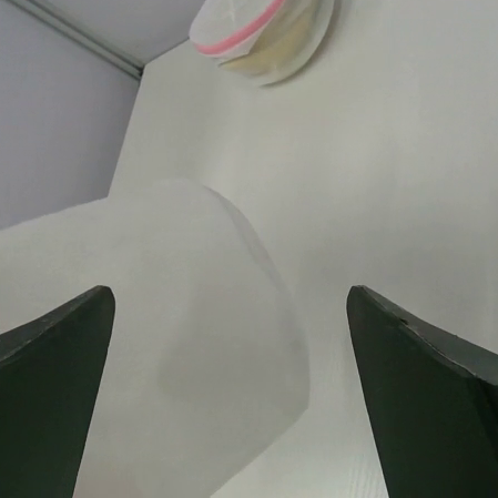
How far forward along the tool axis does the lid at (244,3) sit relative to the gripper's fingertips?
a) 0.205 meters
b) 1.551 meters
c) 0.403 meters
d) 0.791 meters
c
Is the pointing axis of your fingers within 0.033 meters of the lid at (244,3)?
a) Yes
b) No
b
